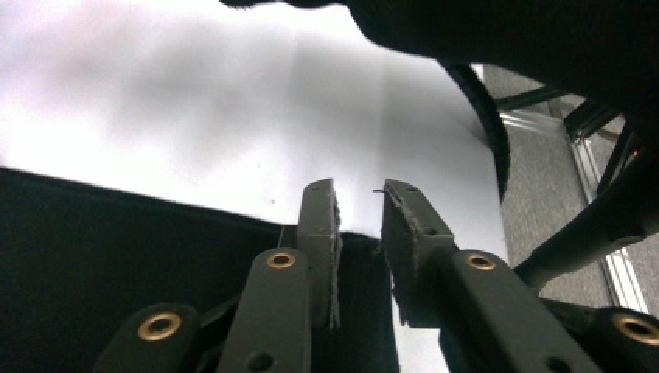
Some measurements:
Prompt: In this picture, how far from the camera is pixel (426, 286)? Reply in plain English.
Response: I'd estimate 80mm.

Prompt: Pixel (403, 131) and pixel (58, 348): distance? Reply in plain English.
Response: 183mm or so.

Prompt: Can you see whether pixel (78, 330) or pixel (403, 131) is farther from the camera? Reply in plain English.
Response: Pixel (403, 131) is the farther one.

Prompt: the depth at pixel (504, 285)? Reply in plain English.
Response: About 64mm.

